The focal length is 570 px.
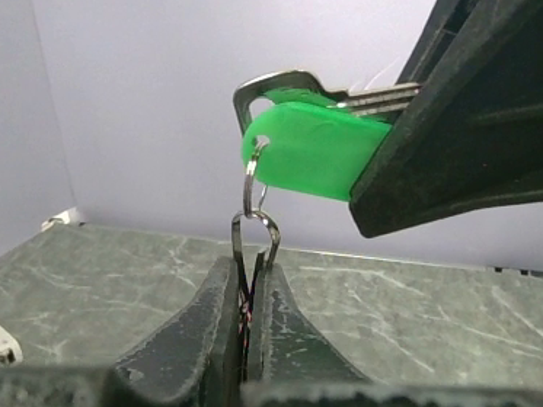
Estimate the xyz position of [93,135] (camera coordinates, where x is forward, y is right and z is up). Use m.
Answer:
(0.843, -0.262, 0.100)

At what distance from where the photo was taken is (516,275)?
654mm

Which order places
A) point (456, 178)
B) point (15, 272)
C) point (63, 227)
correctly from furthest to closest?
point (63, 227) → point (15, 272) → point (456, 178)

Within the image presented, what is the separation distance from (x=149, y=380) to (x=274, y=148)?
0.206 feet

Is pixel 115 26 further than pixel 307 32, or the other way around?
pixel 115 26

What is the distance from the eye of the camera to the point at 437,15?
121 millimetres

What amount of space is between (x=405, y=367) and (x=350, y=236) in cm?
26.7

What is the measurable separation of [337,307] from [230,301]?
0.519 meters

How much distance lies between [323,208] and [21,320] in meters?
0.392

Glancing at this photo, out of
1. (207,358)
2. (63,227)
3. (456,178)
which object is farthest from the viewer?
(63,227)

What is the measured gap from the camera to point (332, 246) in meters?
0.781

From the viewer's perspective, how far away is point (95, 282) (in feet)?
2.276

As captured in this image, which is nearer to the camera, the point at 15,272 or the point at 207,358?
the point at 207,358

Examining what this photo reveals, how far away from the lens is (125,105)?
80.4 cm

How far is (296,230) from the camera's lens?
0.792 metres

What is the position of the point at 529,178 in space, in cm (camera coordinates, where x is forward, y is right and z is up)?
(12.4, 5.7, 0.6)

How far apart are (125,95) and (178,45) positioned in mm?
112

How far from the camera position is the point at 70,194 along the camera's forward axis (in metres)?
0.903

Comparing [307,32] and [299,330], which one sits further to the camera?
[307,32]

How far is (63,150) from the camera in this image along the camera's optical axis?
2.871ft

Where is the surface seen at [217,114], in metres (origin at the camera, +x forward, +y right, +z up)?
(0.763, -0.072, 0.119)

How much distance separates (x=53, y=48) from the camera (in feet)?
2.641

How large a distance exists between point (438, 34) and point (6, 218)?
787 millimetres
